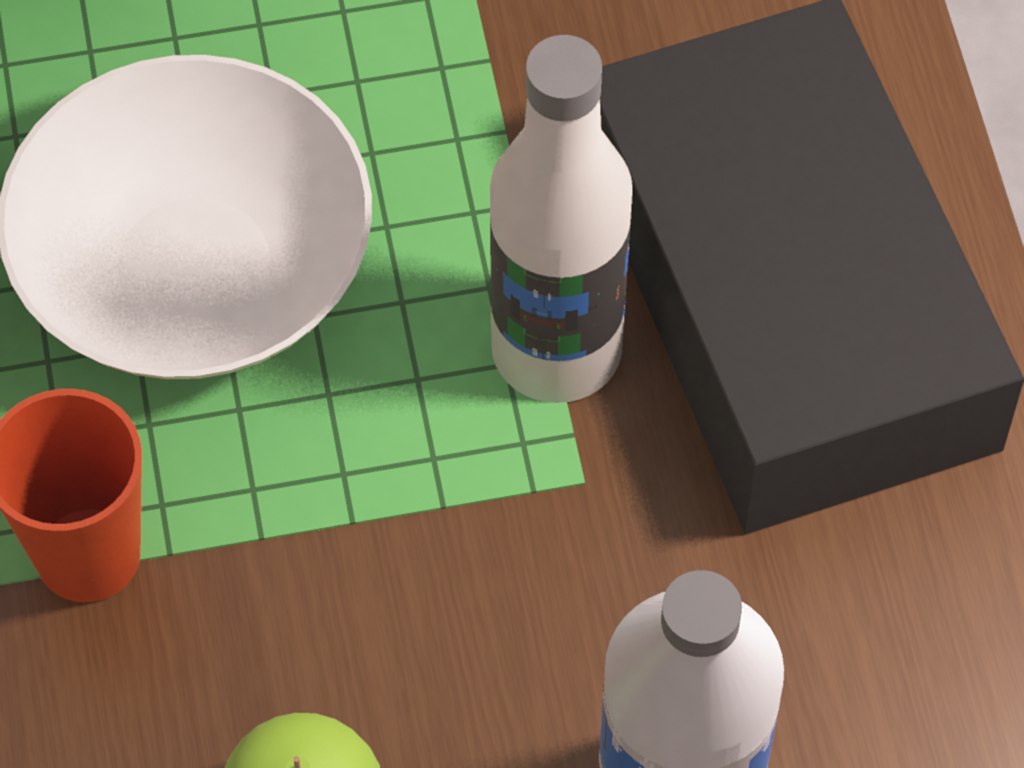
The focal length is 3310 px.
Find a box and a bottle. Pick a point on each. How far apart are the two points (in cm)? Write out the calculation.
Box: at (802, 267), depth ~ 145.7 cm
Bottle: at (559, 233), depth ~ 137.5 cm
Gap across the image ~ 10.9 cm
Depth gap = 145.7 - 137.5 = 8.2 cm
Straight-line distance = sqrt(gap across the image**2 + depth gap**2) = sqrt(10.9**2 + 8.2**2) = 13.6 cm
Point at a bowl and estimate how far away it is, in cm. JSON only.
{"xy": [184, 216], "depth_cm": 154.4}
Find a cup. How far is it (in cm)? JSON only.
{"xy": [71, 482], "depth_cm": 145.4}
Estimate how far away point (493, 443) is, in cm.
149.3
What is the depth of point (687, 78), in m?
1.503
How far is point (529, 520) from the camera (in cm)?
147.8
